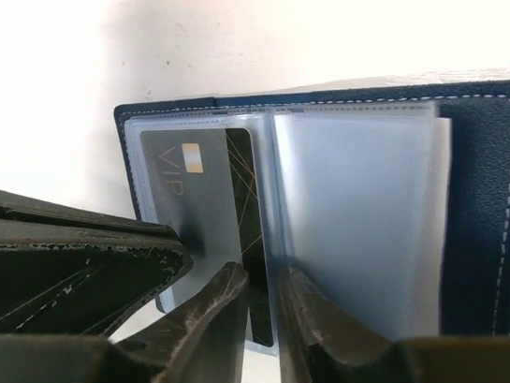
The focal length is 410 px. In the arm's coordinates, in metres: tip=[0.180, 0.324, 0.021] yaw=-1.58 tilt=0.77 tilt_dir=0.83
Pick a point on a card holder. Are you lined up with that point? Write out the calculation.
Card holder: at (507, 297)
Spot straight below the gripper: (264, 271)
Gap right in the picture ≈ 0.077 m
Gap up in the picture ≈ 0.015 m (measured parallel to the ground, though from here the point appears below the landing spot)
Picture right, in the arm's axes = (cos(yaw), sin(yaw)) = (cos(-1.58), sin(-1.58)) = (-0.009, -1.000)
Picture up, in the arm's axes = (-sin(yaw), cos(yaw)) = (1.000, -0.009)
Move = gap right · picture right + gap up · picture up = 0.077 · (-0.009, -1.000) + 0.015 · (1.000, -0.009) = (0.014, -0.077) m
New position = tip + move = (0.180, 0.324) + (0.014, -0.077) = (0.194, 0.247) m
Distance to move = √(0.014² + (-0.077)²) = 0.078 m
Lined up (within 0.02 m)? 0.078 ≥ 0.02, so no
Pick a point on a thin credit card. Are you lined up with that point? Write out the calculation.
Thin credit card: at (196, 158)
Spot straight below the gripper: (264, 271)
Gap right in the picture ≈ -0.030 m
Gap up in the picture ≈ 0.039 m
Picture right, in the arm's axes = (cos(yaw), sin(yaw)) = (cos(-1.58), sin(-1.58)) = (-0.009, -1.000)
Picture up, in the arm's axes = (-sin(yaw), cos(yaw)) = (1.000, -0.009)
Move = gap right · picture right + gap up · picture up = -0.030 · (-0.009, -1.000) + 0.039 · (1.000, -0.009) = (0.039, 0.030) m
New position = tip + move = (0.180, 0.324) + (0.039, 0.030) = (0.219, 0.354) m
Distance to move = √(0.039² + 0.030²) = 0.049 m
Lined up (within 0.02 m)? 0.049 ≥ 0.02, so no
